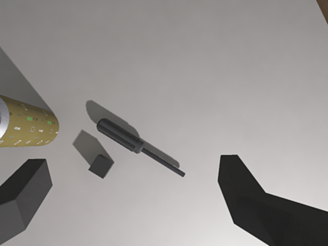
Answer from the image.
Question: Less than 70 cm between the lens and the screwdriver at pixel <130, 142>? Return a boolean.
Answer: True

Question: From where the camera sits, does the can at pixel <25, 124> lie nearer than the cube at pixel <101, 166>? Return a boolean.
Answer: True

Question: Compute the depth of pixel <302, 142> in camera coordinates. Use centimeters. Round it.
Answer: 37 cm.

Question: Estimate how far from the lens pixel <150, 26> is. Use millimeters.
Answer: 362 mm.

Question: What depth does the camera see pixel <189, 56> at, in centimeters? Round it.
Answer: 36 cm.

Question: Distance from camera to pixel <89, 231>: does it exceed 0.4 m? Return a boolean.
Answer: False

